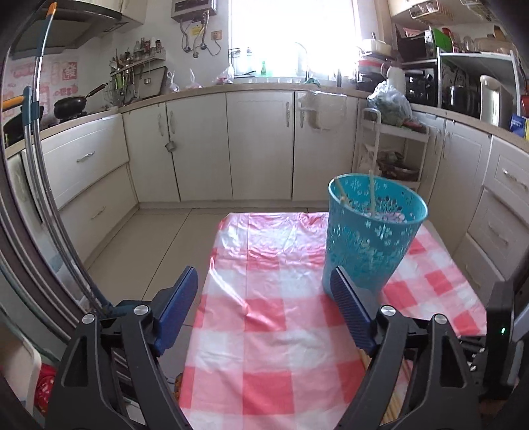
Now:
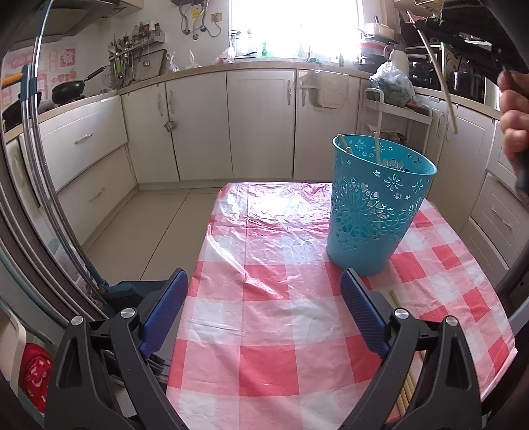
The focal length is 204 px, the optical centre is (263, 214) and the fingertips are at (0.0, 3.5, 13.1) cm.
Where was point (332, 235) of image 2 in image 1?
[327, 271]
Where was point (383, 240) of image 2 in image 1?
[374, 278]
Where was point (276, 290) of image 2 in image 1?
[274, 322]
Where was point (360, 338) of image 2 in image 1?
[350, 363]
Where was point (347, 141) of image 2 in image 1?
[343, 183]
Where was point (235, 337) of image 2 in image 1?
[238, 364]
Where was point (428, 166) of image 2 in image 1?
[419, 206]
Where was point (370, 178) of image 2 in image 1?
[362, 228]
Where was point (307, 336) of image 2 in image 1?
[302, 364]
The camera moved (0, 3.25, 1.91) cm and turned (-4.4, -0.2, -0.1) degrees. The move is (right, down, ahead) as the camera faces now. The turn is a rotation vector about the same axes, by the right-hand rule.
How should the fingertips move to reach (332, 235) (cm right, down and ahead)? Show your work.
Same point in image 1: (327, 271)
Lens distortion: too large to triangulate
Estimated depth ≈ 25.7 cm
Right of the camera ≈ 9.1 cm
Down from the camera ≈ 2.7 cm
From the fingertips = (right, down, depth) - fingertips = (9.1, 2.7, 25.7) - (0.0, 3.5, 13.1) = (9.1, -0.8, 12.6) cm
Between the fingers? no
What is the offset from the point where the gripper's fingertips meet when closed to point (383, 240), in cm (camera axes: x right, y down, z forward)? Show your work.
Same point in image 1: (374, 278)
Lens distortion: too large to triangulate
Estimated depth ≈ 20.1 cm
Right of the camera ≈ 13.6 cm
Down from the camera ≈ 3.0 cm
From the fingertips = (right, down, depth) - fingertips = (13.6, 3.0, 20.1) - (0.0, 3.5, 13.1) = (13.6, -0.5, 7.0) cm
Between the fingers? no
